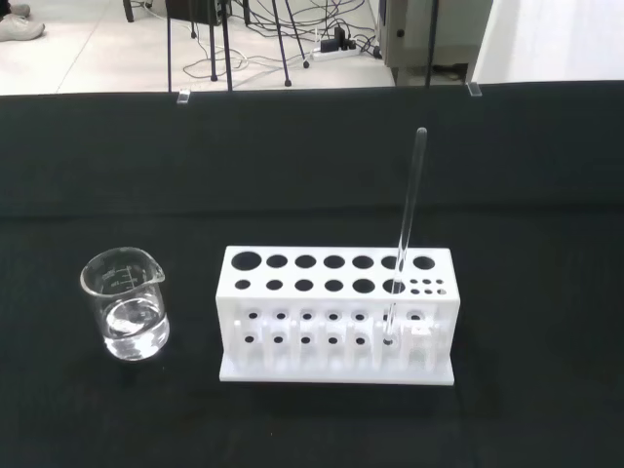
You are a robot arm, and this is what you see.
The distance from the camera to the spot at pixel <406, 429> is 54.9 centimetres.
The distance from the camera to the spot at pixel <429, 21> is 228.0 centimetres.
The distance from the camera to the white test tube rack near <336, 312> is 56.2 centimetres.
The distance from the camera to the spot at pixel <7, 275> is 70.6 centimetres.
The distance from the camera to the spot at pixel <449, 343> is 59.2 centimetres.
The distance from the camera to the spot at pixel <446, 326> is 57.2 centimetres.
